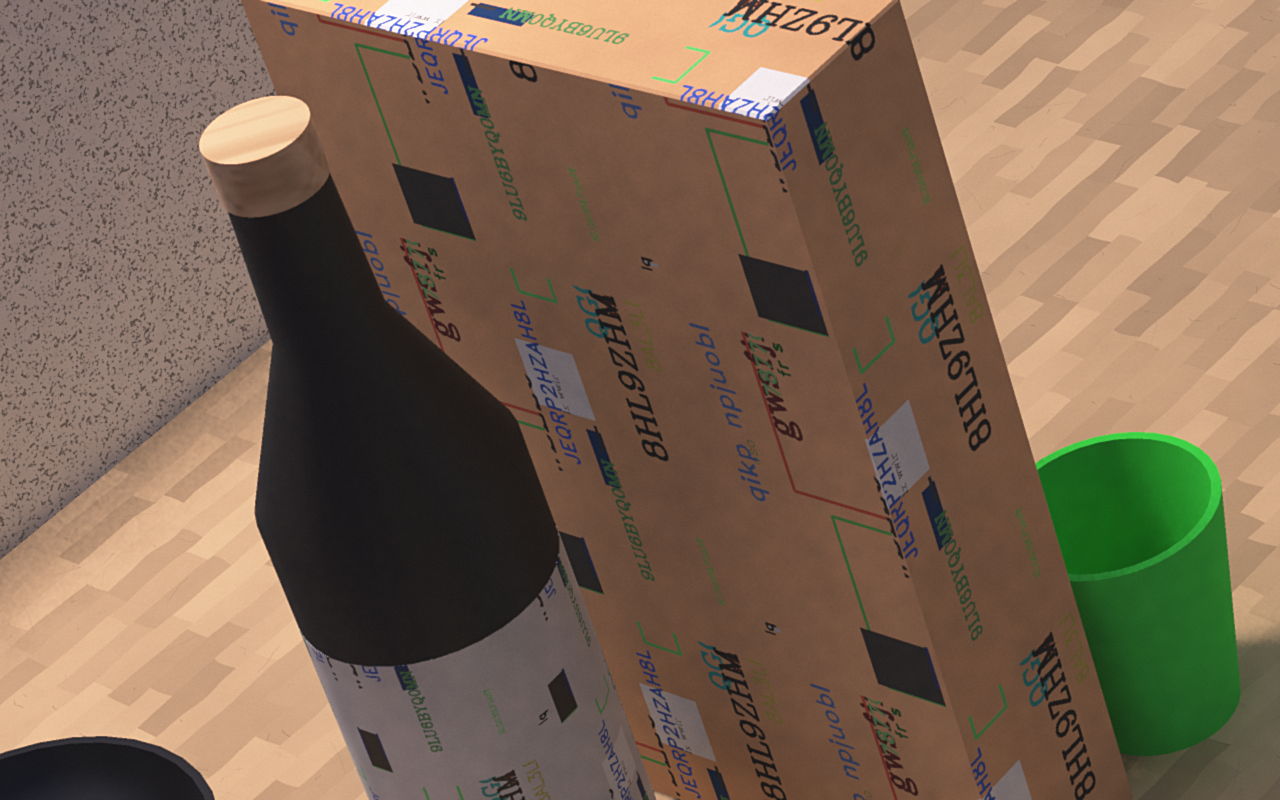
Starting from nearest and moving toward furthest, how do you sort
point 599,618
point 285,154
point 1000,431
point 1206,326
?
point 285,154
point 1000,431
point 599,618
point 1206,326

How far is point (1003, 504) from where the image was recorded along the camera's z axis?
1.378 meters

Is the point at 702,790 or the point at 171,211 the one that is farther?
the point at 171,211

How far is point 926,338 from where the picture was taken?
1.336 metres

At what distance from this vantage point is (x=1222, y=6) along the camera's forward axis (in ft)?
5.836

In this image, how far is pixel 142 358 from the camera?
5.699 feet

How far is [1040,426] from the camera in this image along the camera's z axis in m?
1.612

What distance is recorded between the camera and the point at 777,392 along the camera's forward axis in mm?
1341

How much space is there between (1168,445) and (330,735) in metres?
0.296

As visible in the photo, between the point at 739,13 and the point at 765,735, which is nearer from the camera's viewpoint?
the point at 739,13

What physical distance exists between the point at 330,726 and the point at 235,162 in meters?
0.346

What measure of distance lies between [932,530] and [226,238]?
0.462 m

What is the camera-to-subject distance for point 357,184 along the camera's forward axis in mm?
1416

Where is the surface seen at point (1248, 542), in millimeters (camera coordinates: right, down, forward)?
(186, 44, 1536)

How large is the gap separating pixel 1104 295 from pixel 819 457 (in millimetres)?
333

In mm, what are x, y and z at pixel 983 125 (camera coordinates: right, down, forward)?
(120, -96, 1760)

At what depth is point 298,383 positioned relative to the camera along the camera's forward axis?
1.323 m
